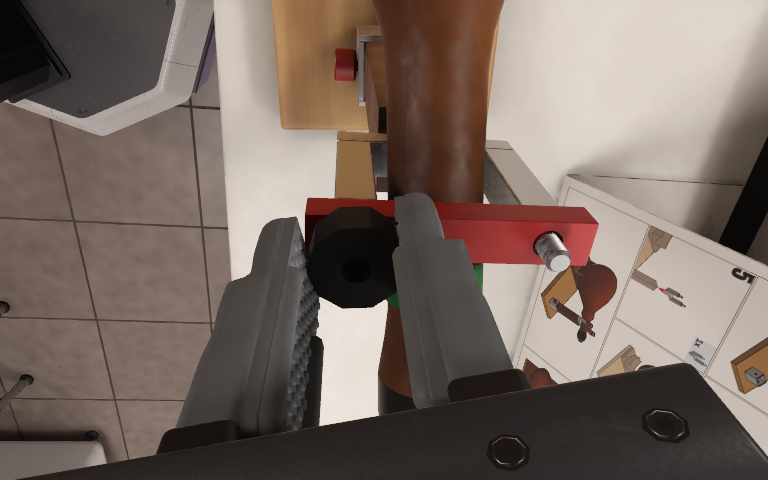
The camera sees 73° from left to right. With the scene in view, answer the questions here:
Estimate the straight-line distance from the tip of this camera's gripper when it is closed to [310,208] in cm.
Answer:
1.9

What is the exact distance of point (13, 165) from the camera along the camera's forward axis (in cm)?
128.2

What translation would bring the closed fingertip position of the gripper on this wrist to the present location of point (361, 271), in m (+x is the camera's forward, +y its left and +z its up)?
(-0.002, -0.002, -0.007)

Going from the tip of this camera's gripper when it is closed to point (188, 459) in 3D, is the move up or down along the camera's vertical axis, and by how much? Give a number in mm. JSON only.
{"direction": "down", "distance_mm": 26}

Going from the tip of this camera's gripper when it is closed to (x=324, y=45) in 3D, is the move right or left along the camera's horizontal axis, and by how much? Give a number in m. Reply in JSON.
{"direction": "left", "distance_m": 0.039}

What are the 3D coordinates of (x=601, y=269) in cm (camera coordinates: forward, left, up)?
(49.7, -21.0, -2.8)

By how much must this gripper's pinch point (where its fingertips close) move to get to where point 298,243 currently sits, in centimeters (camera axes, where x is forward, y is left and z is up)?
(-1.3, 1.5, 0.1)

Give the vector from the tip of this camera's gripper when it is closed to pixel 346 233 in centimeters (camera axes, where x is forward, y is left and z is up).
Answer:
(-1.5, 0.1, 0.4)

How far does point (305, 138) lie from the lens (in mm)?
478

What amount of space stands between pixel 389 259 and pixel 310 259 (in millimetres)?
22

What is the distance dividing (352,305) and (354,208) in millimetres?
28

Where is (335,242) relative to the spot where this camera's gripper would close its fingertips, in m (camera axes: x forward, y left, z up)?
(-0.014, 0.004, 0.001)

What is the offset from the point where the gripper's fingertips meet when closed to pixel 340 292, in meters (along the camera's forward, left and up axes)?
(-0.005, 0.004, -0.013)

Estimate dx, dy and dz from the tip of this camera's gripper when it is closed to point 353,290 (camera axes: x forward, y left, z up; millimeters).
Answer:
(-5, 0, -12)

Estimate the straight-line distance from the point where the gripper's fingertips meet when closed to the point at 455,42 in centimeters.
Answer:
7.5

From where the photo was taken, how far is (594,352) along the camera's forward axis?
1.719ft

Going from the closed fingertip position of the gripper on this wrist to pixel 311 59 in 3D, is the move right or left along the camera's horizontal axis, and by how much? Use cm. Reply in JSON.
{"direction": "left", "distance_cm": 5.0}

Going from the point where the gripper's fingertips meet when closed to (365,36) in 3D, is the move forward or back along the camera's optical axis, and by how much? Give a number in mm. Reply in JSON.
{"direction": "forward", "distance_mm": 205}

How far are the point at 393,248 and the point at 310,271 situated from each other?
0.024m

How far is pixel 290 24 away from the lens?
0.402 meters
